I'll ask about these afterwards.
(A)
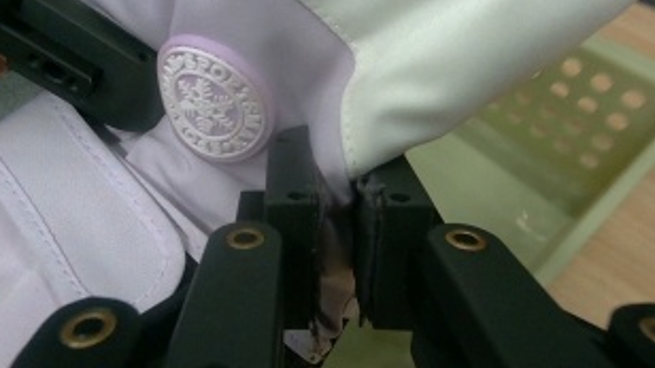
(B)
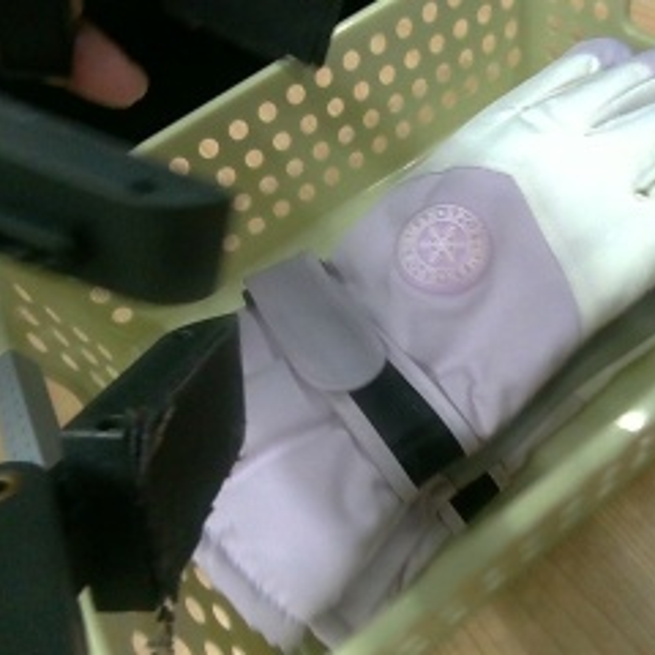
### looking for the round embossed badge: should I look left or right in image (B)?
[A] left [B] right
[B]

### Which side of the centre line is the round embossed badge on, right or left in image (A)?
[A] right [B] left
[B]

